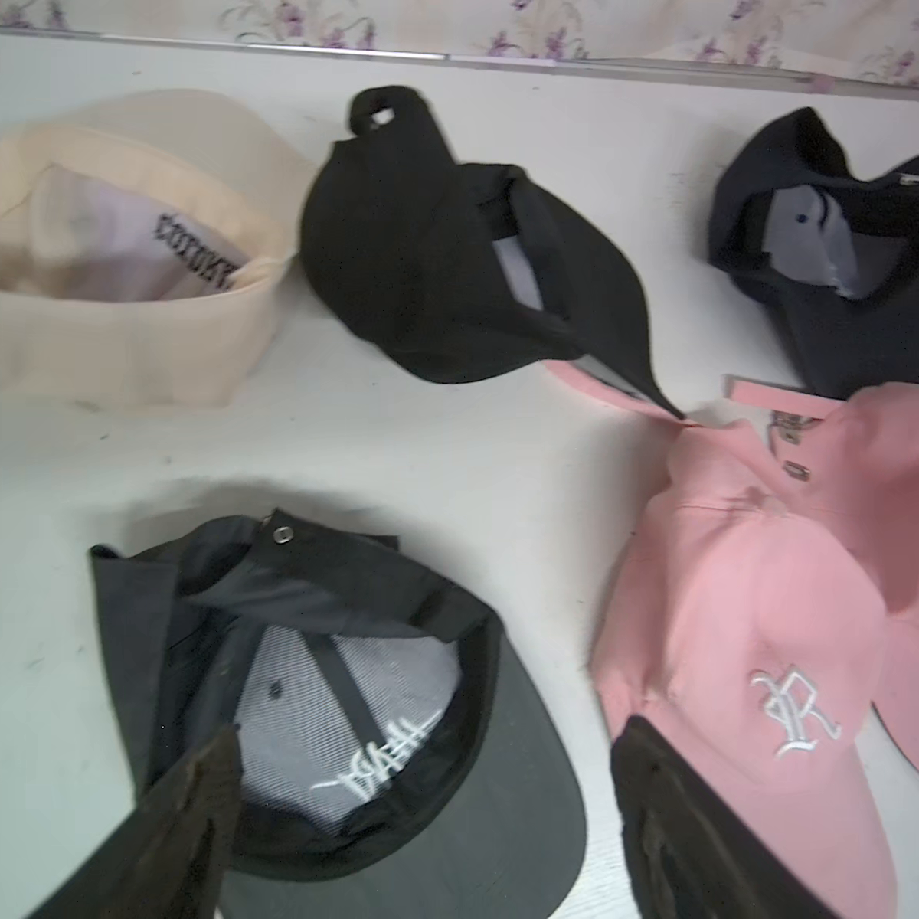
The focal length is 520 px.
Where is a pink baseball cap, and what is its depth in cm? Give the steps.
Pixel: (741, 642)
Edges: (595, 678), (881, 667)
Apparent size = √((881 - 595)² + (678 - 667)²) = 286 px
True size ≈ 16.2 cm
Depth = focal length · true size / apparent size = 520 · 16.2 / 286 = 29.5 cm
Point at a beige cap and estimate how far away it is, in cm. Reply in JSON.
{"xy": [6, 256], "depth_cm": 30.0}
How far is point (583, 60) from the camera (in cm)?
50.3
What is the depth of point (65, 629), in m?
0.277
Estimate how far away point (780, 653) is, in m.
0.294
